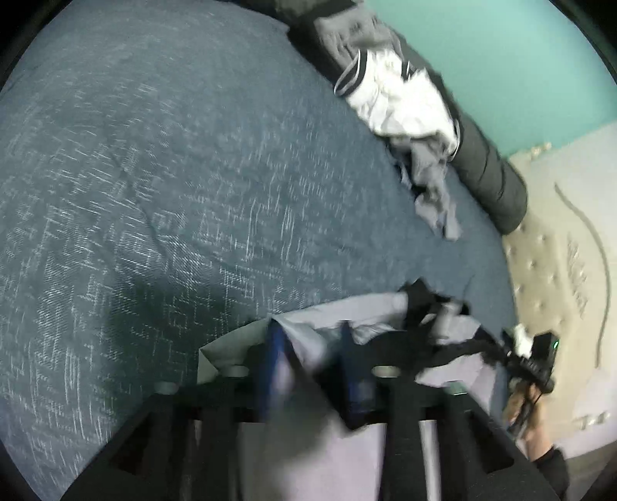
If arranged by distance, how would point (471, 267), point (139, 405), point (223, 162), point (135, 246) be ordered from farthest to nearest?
point (471, 267)
point (223, 162)
point (135, 246)
point (139, 405)

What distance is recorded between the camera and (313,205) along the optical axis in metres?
0.226

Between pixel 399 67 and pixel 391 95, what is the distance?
9.7 centimetres

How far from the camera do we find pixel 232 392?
0.066 metres

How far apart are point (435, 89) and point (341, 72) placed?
23.0 centimetres

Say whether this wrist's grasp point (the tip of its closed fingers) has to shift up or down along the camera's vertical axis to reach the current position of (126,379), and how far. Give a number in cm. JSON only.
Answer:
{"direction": "down", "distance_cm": 3.1}

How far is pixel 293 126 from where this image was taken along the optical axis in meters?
0.245

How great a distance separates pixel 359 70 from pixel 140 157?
39.3 centimetres

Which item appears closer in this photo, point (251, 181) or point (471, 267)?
point (251, 181)

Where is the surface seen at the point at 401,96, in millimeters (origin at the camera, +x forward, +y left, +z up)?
(341, -174, 314)

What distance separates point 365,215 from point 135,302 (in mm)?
249

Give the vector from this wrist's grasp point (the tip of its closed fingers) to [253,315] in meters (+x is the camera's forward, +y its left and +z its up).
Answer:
(0.028, 0.037, 0.000)

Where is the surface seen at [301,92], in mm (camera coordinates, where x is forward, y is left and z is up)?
(283, 10, 249)

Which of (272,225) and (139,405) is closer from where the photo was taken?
(139,405)

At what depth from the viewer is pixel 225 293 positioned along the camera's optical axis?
0.150m

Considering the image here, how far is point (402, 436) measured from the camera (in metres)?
0.046

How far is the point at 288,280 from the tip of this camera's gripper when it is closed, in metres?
0.061

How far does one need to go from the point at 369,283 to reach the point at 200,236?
0.554ft

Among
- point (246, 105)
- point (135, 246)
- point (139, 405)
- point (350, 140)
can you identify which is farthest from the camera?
point (350, 140)

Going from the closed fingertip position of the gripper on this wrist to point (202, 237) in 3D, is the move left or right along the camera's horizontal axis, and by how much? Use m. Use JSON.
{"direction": "left", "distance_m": 0.072}

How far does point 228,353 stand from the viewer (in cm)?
13.2

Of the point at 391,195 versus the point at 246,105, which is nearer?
the point at 246,105

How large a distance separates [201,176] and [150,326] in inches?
4.52

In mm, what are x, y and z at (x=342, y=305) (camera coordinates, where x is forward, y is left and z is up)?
(196, -28, -35)

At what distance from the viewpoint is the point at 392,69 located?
0.332 metres

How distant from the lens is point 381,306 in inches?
8.82

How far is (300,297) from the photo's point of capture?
18.7 centimetres
